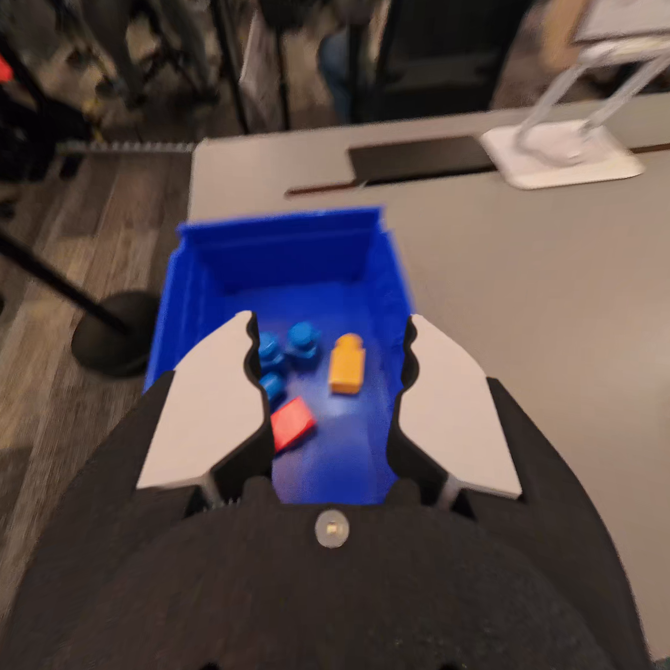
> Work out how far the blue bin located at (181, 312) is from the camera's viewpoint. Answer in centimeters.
26
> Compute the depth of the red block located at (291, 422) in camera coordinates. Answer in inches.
10
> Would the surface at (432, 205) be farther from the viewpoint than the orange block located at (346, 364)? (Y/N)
Y
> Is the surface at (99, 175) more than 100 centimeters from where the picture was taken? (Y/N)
Y
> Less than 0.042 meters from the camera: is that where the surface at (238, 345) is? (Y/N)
N
